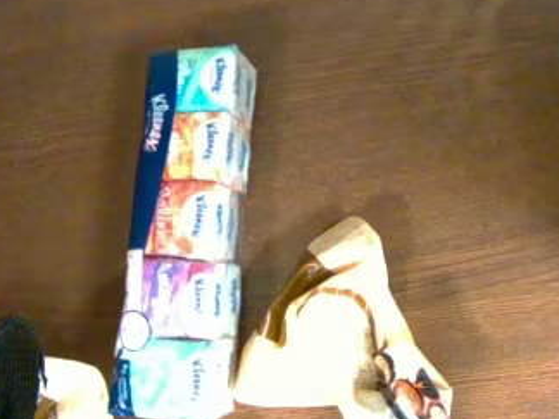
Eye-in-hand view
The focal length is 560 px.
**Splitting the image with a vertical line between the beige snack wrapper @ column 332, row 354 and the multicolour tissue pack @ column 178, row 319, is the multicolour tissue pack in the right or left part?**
left

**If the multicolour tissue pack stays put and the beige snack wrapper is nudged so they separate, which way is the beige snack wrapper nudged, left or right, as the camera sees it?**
right

